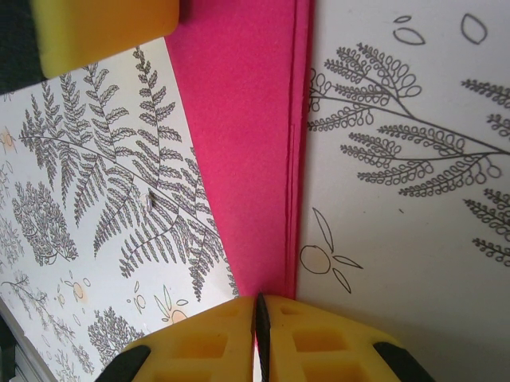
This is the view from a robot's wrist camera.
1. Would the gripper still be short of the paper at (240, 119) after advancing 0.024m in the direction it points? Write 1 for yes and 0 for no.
0
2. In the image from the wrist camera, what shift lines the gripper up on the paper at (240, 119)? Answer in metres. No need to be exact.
0.01m to the left and 0.05m up.
